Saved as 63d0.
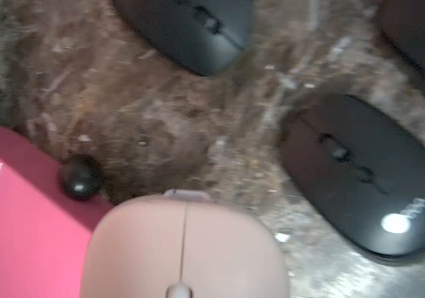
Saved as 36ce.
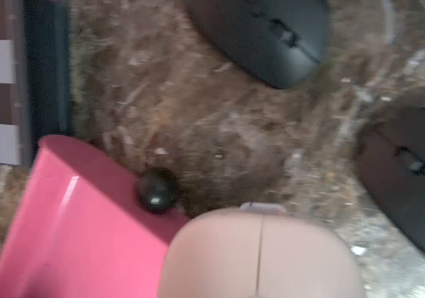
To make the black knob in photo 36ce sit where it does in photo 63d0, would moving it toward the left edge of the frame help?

Yes

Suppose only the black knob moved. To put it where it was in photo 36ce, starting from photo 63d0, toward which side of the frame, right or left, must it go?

Right

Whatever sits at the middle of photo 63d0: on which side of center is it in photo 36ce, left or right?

Right

